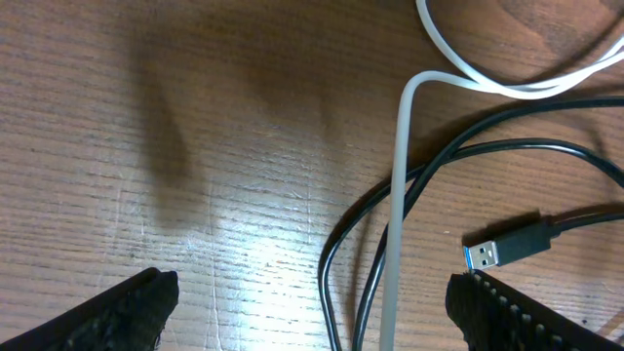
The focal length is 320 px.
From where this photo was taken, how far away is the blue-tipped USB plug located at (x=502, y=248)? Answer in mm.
The blue-tipped USB plug located at (x=502, y=248) sits about 140mm away.
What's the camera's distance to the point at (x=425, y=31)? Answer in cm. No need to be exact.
It's 12cm away.
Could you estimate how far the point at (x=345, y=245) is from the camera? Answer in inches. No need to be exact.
It's about 5in away.
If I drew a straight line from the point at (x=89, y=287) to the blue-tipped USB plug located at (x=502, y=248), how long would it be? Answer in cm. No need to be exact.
The distance is about 18cm.
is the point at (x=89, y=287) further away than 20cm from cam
No.
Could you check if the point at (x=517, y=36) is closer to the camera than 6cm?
No.
